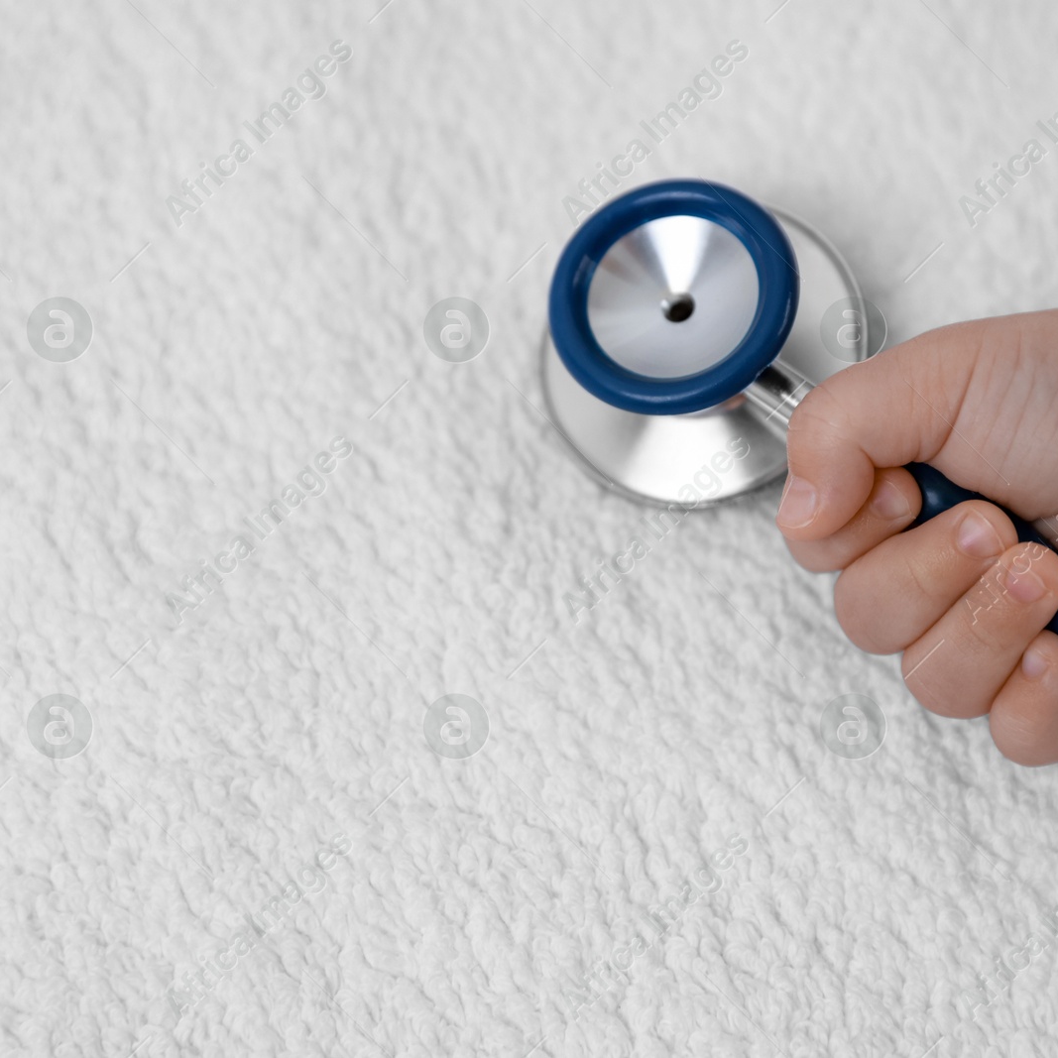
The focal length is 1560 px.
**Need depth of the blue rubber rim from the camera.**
around 204 mm

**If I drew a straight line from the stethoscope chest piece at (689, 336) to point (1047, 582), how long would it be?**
around 58 mm

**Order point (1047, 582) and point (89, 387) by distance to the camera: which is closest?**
point (1047, 582)

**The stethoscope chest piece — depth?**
around 213 mm

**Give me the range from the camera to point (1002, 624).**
around 202 mm

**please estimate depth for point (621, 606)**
around 230 mm

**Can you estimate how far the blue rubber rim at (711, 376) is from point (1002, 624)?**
around 50 mm

